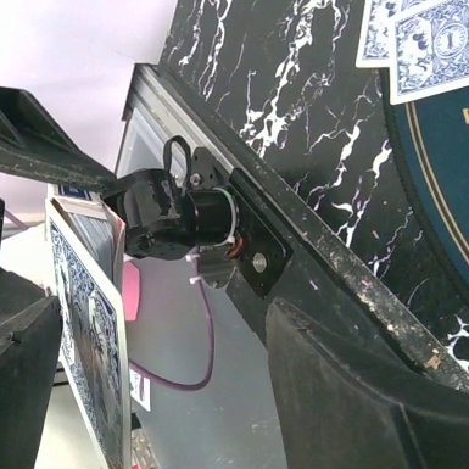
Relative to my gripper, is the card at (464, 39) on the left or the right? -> right
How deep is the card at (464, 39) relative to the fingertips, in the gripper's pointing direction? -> 214 millimetres
